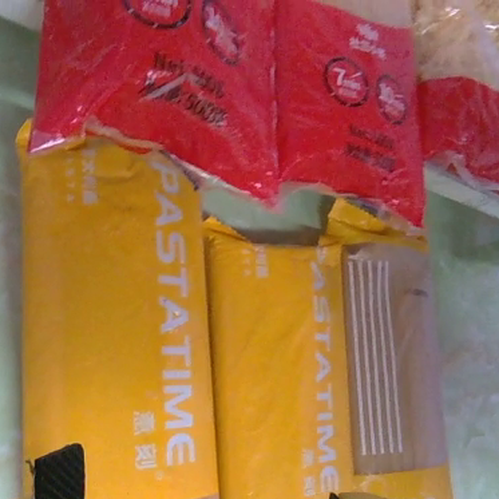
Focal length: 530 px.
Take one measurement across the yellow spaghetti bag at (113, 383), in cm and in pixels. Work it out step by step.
Physical size ≈ 7.9 cm
Edges: (25, 389), (210, 378)
Size in pixels = √((210 − 25)² + (389 − 378)²) = 185 px
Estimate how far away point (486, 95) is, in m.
0.251
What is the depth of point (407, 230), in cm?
23.6
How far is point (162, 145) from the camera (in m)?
0.161
